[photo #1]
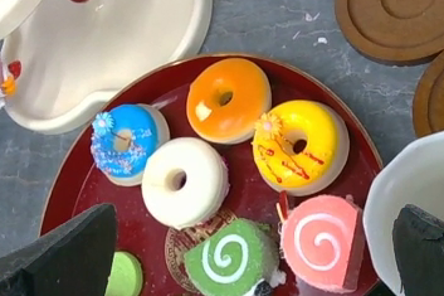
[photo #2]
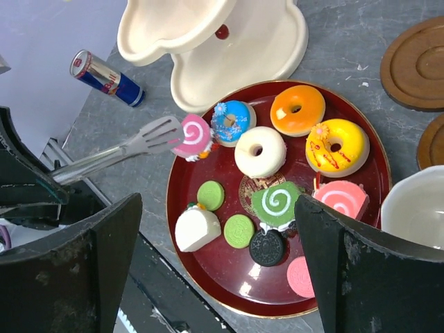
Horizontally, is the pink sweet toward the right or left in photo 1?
right
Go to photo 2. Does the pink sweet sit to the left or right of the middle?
right
